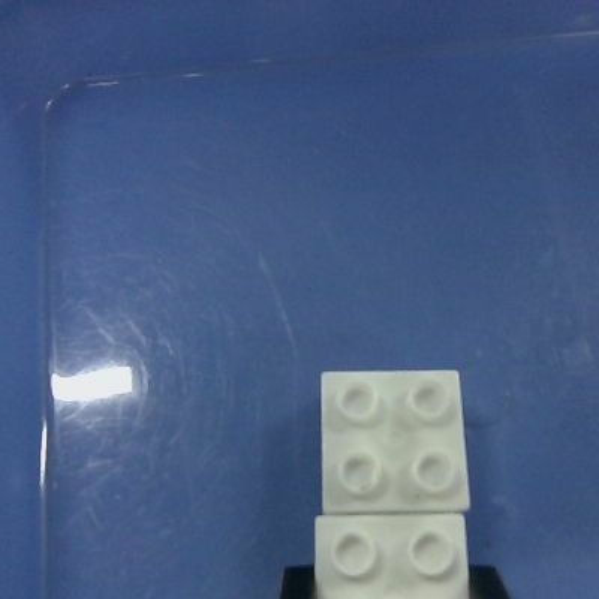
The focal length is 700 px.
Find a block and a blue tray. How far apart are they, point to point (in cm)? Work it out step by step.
Block: at (393, 435), depth ≈ 15.5 cm
Blue tray: at (174, 210), depth ≈ 19.9 cm
Gap in the image plane ≈ 8.4 cm
Depth gap = 19.9 − 15.5 = 4.4 cm
Distance = √(gap in the image plane² + depth gap²) = √(8.4² + 4.4²) = 9.5 cm
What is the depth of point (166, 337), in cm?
18.5
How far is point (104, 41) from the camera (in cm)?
20.7
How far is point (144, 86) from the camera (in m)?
0.214
